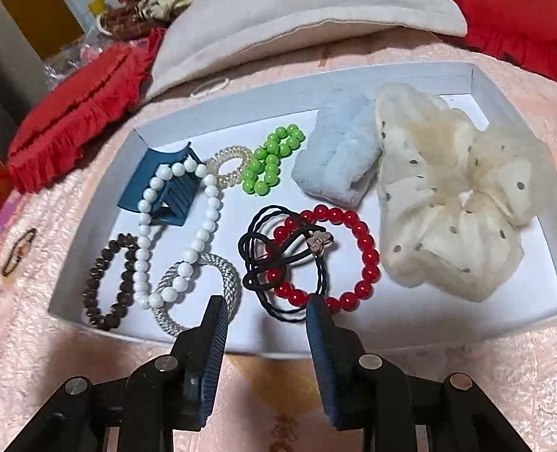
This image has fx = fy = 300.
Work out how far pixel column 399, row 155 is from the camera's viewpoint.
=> 0.14 metres
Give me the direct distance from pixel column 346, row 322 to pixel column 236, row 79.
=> 0.32 metres
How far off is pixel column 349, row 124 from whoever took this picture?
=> 0.17 metres
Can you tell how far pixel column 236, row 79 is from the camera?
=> 0.34 metres
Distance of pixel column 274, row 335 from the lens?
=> 0.15 metres
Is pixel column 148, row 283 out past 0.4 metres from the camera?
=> no
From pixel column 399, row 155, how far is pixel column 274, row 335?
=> 0.11 metres
